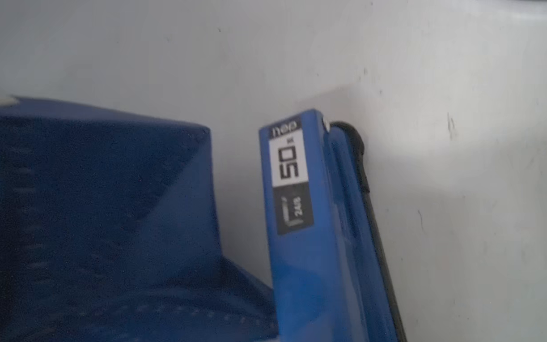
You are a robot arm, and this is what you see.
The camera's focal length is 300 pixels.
The distance between the lens and the glossy blue stapler near column 314, row 243 is nine centimetres.
Along the viewing axis, pixel column 240, row 20 lies beyond pixel column 404, row 188 by six centimetres.
Pixel column 459, row 334 lies at roughly ten centimetres from the camera.
From the viewpoint of this photo, pixel column 490, row 190 is eleven centimetres away.
From the lens, pixel column 392, row 22 is about fifteen centimetres away.
Along the camera's viewing axis, pixel column 502, row 340 is nine centimetres out.
